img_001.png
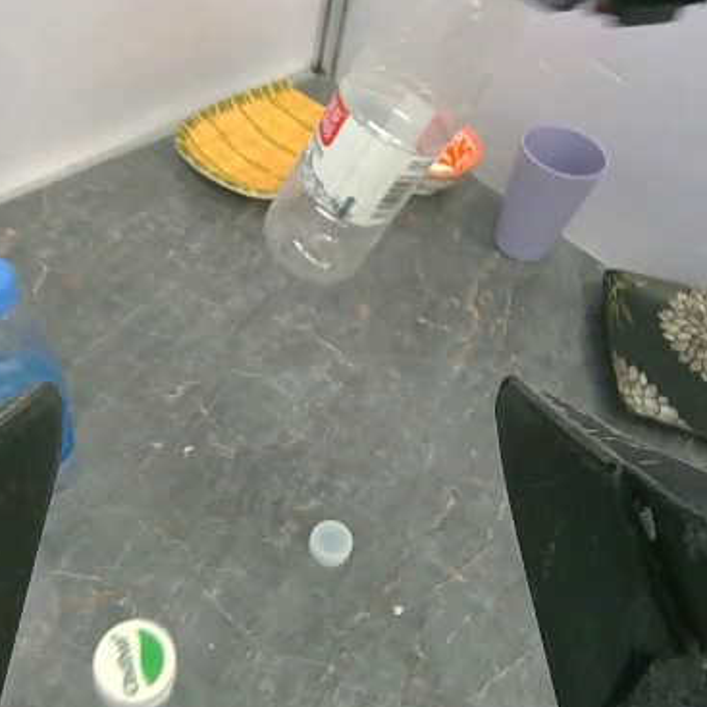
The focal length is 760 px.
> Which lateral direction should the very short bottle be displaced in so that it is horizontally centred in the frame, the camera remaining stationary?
right
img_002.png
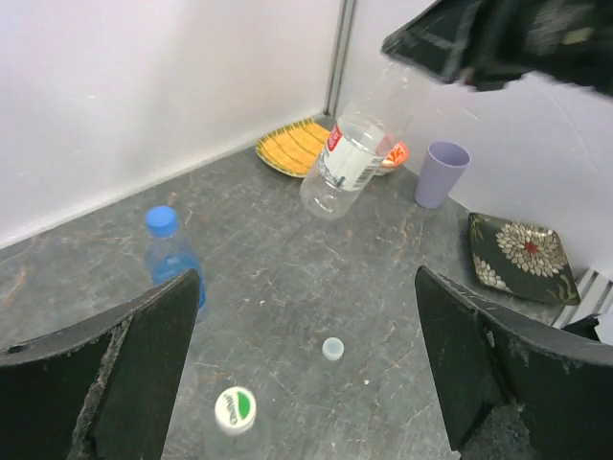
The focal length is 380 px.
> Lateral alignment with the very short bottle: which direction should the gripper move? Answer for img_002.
left
